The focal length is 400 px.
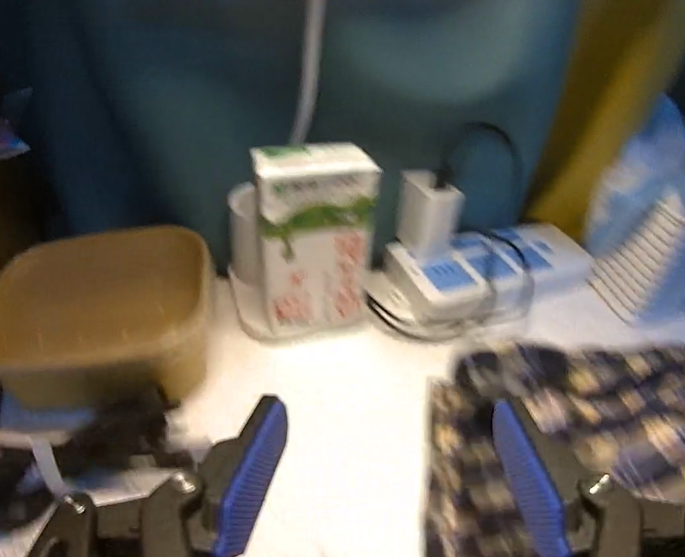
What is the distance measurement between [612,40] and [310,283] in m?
0.283

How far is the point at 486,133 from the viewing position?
10.03 inches

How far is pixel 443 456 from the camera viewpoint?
7.65 inches

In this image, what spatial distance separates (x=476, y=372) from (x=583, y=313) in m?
0.147

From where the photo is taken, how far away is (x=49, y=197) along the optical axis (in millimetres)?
256

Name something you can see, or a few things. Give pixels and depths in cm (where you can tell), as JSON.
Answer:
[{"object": "brown tub", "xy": [102, 313], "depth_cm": 25.3}, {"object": "carton", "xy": [318, 234], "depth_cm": 22.8}, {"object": "bare white table", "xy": [325, 378], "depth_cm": 24.6}, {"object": "pants", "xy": [607, 457]}]

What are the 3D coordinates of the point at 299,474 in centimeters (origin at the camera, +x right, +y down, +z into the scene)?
(-2.4, 10.2, 19.4)

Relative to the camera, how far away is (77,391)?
0.595 ft

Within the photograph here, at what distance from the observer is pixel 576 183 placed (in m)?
0.311

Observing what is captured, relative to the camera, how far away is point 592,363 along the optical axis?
9.25 inches

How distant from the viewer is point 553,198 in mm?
334

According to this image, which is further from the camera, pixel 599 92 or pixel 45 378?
pixel 599 92

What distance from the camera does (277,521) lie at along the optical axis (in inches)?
6.81

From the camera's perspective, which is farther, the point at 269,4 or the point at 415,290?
the point at 415,290

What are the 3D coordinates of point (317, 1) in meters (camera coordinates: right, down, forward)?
(-0.017, -0.143, 0.174)

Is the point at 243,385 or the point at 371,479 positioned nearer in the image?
the point at 371,479

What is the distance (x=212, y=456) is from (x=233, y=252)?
0.711 ft

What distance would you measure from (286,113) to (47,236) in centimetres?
22.4
